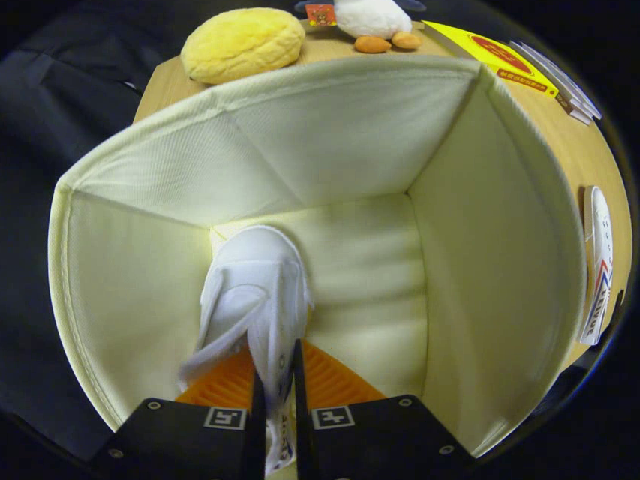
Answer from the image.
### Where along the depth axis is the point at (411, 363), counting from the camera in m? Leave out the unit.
0.207

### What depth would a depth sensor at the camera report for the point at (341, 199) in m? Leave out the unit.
0.208

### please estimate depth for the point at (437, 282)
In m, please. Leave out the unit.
0.180

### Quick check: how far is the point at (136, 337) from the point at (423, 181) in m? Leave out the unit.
0.236

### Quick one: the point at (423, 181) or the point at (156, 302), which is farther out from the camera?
point at (423, 181)

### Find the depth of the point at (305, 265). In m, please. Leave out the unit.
0.220

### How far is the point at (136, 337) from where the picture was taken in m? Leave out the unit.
0.112

